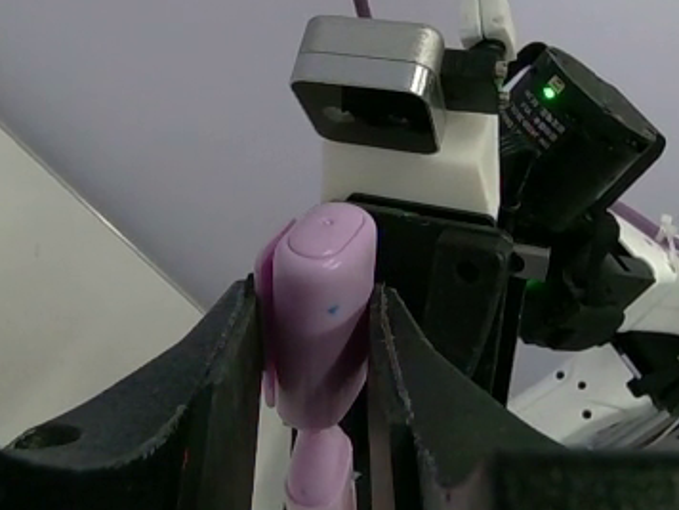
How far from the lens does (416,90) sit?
0.203 metres

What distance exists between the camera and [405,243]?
232mm

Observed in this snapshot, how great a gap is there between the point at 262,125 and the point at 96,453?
783 mm

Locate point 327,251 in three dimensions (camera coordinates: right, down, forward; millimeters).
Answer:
(-2, -1, 131)

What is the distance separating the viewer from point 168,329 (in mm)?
786

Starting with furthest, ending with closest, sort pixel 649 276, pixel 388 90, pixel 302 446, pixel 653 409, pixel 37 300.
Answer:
pixel 37 300 > pixel 653 409 > pixel 649 276 > pixel 388 90 > pixel 302 446

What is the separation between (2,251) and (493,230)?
0.568 m

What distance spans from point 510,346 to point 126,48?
26.84 inches

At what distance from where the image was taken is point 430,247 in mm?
230

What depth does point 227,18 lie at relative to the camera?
79.3 cm

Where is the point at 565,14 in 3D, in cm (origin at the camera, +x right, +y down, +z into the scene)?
(23.7, -25.2, 76.4)

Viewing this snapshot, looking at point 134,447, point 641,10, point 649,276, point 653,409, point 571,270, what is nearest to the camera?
point 134,447

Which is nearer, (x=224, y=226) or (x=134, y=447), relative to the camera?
(x=134, y=447)

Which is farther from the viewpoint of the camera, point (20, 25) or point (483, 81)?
point (20, 25)

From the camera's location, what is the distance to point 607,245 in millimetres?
354

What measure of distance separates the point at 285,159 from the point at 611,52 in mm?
372

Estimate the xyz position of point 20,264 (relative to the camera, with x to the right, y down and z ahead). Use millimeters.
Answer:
(-290, 8, 681)

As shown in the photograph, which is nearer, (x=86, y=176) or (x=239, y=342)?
(x=239, y=342)

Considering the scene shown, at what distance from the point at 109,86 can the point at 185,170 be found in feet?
0.414

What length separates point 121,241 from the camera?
83.1 centimetres

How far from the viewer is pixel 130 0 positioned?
796 mm

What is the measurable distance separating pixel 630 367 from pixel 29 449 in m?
0.557

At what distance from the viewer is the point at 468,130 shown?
0.231 m
